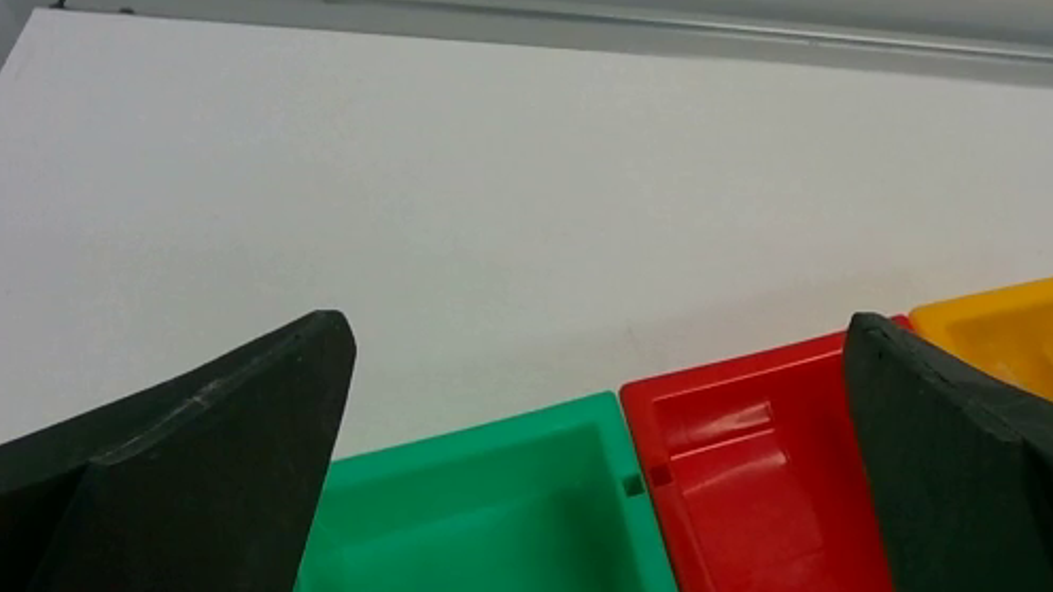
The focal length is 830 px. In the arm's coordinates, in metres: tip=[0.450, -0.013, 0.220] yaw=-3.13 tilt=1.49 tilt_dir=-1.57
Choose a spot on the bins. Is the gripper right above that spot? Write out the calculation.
Bins: pixel (497, 440)
Going straight down, the gripper lands at: (555, 588)
Offset right in the picture: about -0.023 m
Offset up in the picture: about 0.031 m
Picture right, in the arm's axes = (cos(yaw), sin(yaw)) = (cos(-3.13), sin(-3.13)) = (-1.000, -0.012)
Picture up, in the arm's axes = (-sin(yaw), cos(yaw)) = (0.012, -1.000)
Move = offset right * picture right + offset up * picture up = -0.023 * (-1.000, -0.012) + 0.031 * (0.012, -1.000) = (0.023, -0.031) m
Target = tip + move = (0.450, -0.013) + (0.023, -0.031) = (0.473, -0.044) m
Length of the move = sqrt(0.023^2 + (-0.031)^2) = 0.039 m
Lined up (within 0.02 m)? 0.039 >= 0.02, so no
